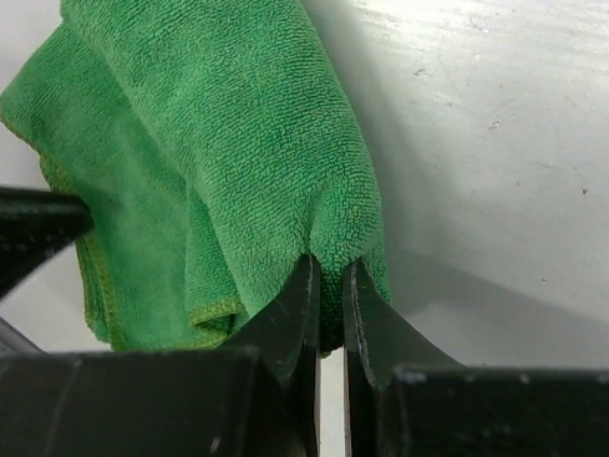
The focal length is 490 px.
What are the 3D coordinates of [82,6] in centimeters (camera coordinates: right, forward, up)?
(-7.1, 15.9, 7.2)

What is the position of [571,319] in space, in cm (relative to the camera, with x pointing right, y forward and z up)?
(8.2, 14.5, -2.8)

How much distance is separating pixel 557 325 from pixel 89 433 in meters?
0.149

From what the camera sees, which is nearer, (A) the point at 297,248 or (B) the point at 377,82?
(A) the point at 297,248

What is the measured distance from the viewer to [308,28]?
0.144 metres

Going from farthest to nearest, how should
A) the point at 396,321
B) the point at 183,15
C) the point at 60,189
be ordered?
the point at 60,189, the point at 183,15, the point at 396,321

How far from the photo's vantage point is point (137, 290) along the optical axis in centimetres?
21.9

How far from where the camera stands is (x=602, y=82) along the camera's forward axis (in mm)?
128

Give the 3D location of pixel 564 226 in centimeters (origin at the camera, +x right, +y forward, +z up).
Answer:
(7.8, 14.1, 0.1)

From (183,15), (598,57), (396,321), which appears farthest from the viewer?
(183,15)

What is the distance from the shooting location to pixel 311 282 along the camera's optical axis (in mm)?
120

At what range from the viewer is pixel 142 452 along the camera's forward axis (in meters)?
0.031

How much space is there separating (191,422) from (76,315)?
29.3 centimetres

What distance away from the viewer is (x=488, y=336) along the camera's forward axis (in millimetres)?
161

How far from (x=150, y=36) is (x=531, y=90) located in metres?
0.118

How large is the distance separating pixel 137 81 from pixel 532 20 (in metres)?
0.124

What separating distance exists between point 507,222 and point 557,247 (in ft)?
0.053

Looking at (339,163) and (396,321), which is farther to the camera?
(339,163)

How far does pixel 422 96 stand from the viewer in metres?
0.156

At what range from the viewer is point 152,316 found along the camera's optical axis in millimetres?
216

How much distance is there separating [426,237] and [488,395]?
0.137 metres

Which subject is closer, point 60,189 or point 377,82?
point 377,82

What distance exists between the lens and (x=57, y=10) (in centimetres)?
24.9
